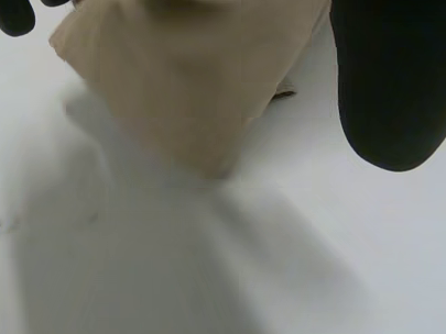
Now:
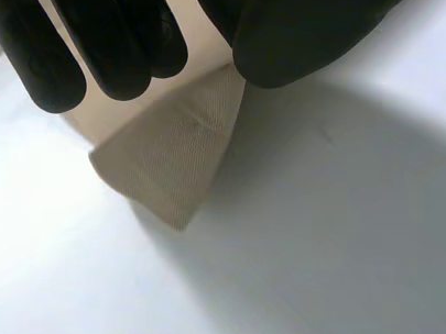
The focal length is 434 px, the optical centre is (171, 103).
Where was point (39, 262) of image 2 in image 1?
[18, 95]
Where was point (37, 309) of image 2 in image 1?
[15, 116]
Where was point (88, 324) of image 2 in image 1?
[51, 125]
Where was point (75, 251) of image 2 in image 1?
[47, 93]
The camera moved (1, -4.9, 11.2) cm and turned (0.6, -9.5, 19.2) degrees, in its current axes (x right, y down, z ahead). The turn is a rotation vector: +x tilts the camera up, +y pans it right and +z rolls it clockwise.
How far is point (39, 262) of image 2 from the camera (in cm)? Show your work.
Match in image 1: (18, 95)
Lens distortion: small
Corrected for the turn = (18, 95) rotated by (-0.6, 9.5, -19.2) degrees = (100, 137)
Parallax in y = 137 - 262 = -125 px
Pixels from centre = 137 - 103 = 34 px
Depth = (focal length × move down - pixels from centre × move ahead) / parallax = (434 × (-4.9) - 34 × 11.2) / (-125) = (-2126.6 - 380.8) / (-125) = -2507.4 / (-125) = 20.1 cm
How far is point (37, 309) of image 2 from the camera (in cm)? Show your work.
Match in image 1: (15, 116)
Lens distortion: small
Corrected for the turn = (15, 116) rotated by (-0.6, 9.5, -19.2) degrees = (104, 157)
Parallax in y = 157 - 309 = -152 px
Pixels from centre = 157 - 103 = 54 px
Depth = (focal length × move down - pixels from centre × move ahead) / parallax = (434 × (-4.9) - 54 × 11.2) / (-152) = (-2126.6 - 604.8) / (-152) = -2731.4 / (-152) = 18.0 cm
